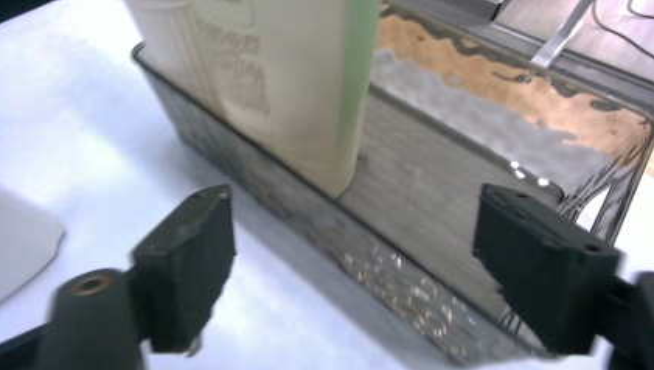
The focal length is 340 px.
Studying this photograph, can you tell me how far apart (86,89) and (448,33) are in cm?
30.0

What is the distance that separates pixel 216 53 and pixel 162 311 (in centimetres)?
10.5

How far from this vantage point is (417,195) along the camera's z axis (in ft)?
0.783

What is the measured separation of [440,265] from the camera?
0.694 feet

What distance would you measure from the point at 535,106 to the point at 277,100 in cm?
17.3

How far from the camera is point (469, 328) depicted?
0.140 m

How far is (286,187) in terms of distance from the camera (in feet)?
0.563

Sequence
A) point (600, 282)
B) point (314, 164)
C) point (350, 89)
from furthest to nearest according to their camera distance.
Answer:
point (314, 164) → point (350, 89) → point (600, 282)

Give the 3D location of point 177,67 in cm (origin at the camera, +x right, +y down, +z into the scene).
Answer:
(-8.1, -6.4, 18.2)

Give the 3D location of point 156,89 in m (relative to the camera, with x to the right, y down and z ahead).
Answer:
(-0.109, -0.061, 0.214)

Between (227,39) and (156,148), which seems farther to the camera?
(156,148)

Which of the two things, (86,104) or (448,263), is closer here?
(448,263)

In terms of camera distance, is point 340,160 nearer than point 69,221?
Yes

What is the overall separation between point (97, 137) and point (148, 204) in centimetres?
8.3

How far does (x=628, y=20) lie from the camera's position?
1470 millimetres

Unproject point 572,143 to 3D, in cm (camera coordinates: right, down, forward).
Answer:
(15.8, -2.7, 21.7)

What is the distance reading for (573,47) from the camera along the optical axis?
53.85 inches

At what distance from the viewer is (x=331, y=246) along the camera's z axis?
188mm

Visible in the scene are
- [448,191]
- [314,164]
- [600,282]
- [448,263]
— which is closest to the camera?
[600,282]

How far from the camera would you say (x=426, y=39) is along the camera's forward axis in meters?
0.235

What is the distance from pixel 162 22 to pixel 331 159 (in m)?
0.106

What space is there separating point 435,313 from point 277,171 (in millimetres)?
99

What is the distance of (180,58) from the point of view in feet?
0.579
